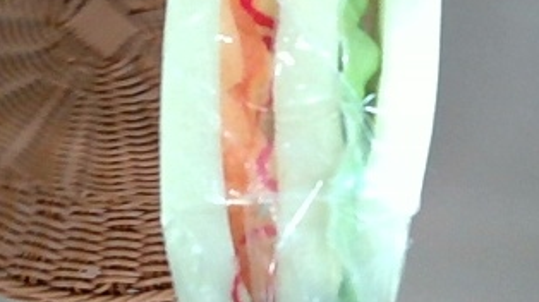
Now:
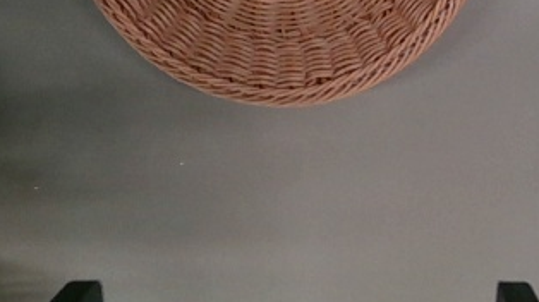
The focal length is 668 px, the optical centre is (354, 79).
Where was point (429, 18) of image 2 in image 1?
hidden
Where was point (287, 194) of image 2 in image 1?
out of view
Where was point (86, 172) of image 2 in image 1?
out of view
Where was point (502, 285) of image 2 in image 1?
on the gripper
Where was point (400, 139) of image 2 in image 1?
out of view
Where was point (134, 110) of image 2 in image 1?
out of view
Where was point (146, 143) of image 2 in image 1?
out of view
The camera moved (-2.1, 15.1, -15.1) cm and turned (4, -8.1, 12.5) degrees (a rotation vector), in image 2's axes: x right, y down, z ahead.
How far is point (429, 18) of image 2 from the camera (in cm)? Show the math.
Match in image 1: hidden, so can't triangulate
Estimated depth ~ 47.0 cm
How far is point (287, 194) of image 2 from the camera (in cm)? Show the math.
Match in image 1: out of view, so can't triangulate
Estimated depth ~ 58.3 cm
